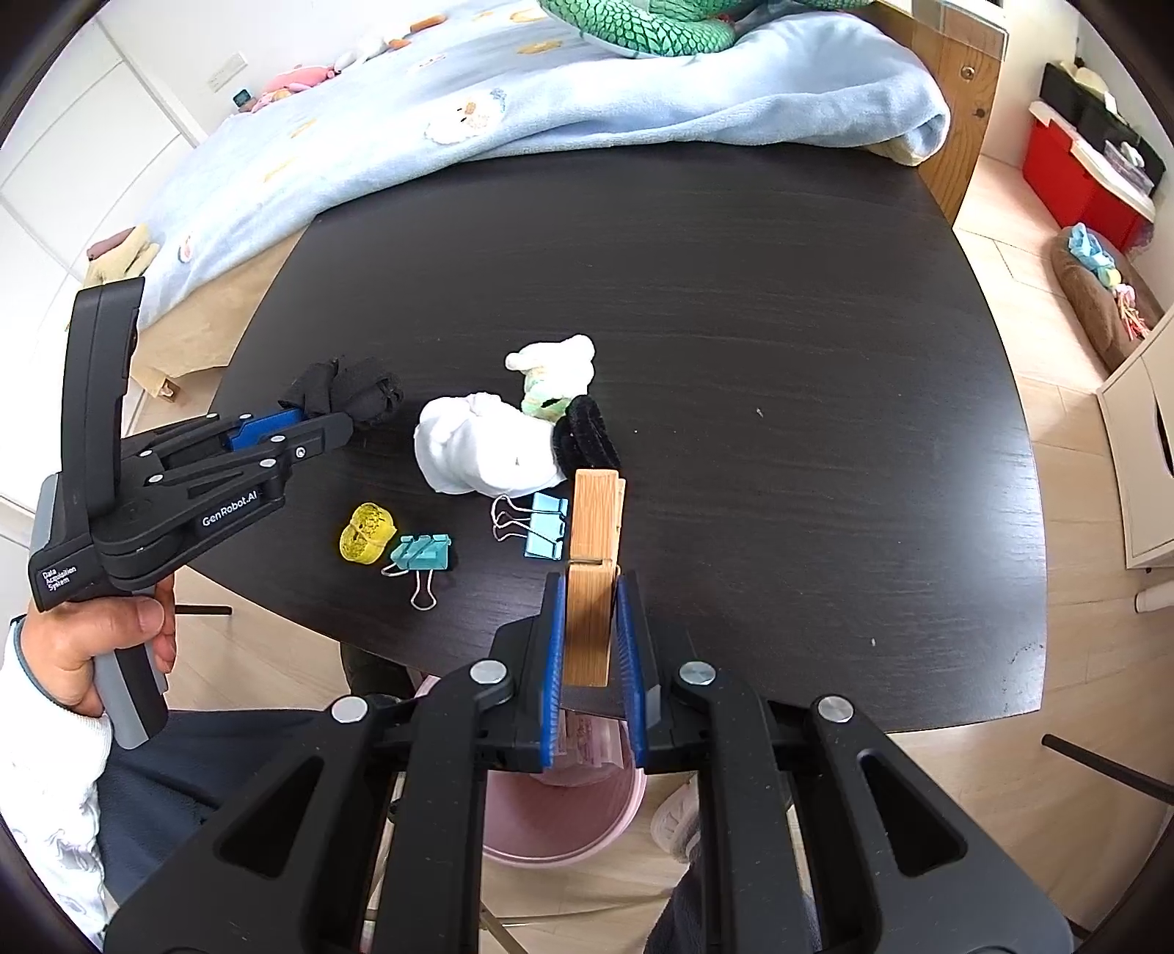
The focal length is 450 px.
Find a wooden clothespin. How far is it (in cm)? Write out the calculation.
Position in the image: (594, 565)
Edges: (582, 686), (600, 469)
Apparent size = √((600 - 582)² + (686 - 469)²) = 218 px
True size ≈ 6.1 cm
Depth = focal length × true size / apparent size = 450 × 6.1 / 218 = 12.6 cm
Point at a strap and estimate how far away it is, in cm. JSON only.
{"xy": [352, 388], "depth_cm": 20.3}
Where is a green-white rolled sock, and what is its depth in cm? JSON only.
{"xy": [551, 366], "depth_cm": 18.3}
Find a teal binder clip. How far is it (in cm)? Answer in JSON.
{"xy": [422, 553], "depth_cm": 19.1}
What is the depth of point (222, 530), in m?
0.13
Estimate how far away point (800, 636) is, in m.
0.15
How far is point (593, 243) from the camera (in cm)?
24.6
